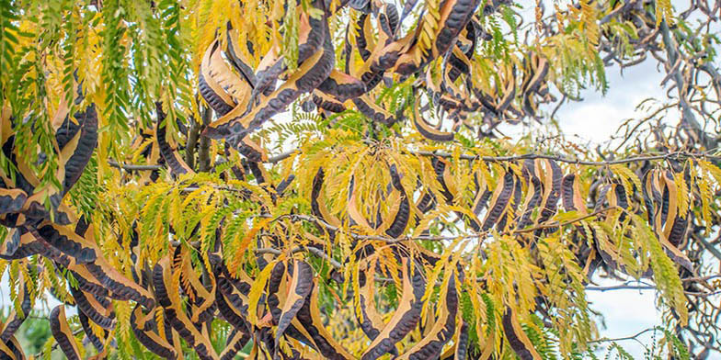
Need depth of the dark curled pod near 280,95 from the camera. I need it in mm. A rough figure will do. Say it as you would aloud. one thousand fifty-three millimetres
